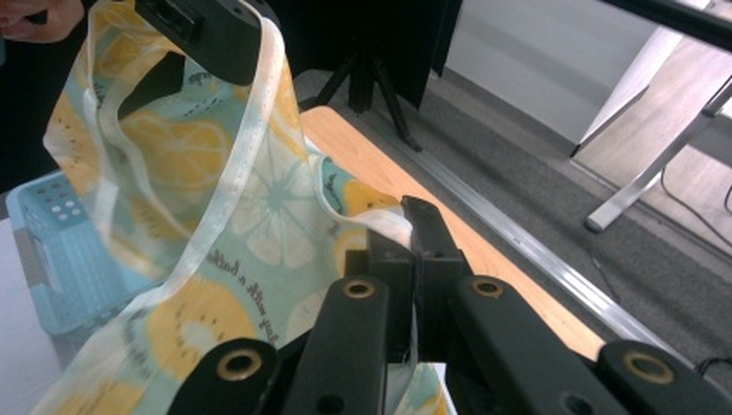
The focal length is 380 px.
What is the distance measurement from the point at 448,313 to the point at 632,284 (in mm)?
1489

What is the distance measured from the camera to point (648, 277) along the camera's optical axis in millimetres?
1273

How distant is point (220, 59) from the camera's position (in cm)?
11.8

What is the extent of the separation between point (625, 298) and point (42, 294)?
1.458m

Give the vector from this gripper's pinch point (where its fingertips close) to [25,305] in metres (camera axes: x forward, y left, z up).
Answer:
(0.313, 0.397, -0.106)

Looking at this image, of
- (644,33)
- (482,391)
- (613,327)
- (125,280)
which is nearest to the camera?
(482,391)

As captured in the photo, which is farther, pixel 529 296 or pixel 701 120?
pixel 701 120

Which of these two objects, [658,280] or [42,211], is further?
[658,280]

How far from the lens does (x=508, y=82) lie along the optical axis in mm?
1701

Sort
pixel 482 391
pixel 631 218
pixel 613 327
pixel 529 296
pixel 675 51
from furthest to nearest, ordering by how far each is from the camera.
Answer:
pixel 675 51 > pixel 631 218 > pixel 613 327 > pixel 529 296 > pixel 482 391

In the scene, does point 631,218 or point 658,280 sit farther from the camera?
point 631,218

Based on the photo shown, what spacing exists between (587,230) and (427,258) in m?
1.543

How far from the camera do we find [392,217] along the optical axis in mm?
100

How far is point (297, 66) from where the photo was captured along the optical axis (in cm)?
153.9

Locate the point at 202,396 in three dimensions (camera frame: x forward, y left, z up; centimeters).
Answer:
(4.8, 2.1, -2.5)

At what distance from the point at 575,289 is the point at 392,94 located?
39.01 inches

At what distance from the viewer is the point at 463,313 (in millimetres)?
66

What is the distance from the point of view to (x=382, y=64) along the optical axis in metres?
1.522

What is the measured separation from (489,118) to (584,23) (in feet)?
1.761

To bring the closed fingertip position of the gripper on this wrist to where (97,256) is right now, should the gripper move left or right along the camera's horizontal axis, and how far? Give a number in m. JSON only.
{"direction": "left", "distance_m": 0.345}

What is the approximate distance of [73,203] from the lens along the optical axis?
0.473m

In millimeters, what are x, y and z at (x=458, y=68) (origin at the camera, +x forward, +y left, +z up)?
(1869, -465, 691)

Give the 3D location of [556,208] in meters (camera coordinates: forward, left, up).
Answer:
(1.449, -0.742, -0.006)

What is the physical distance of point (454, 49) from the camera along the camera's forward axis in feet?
6.003

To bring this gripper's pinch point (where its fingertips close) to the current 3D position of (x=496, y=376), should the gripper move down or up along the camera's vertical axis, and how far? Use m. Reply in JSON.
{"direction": "down", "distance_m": 0.017}

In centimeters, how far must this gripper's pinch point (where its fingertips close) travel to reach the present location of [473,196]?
141.6

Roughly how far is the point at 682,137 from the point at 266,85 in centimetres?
170.8
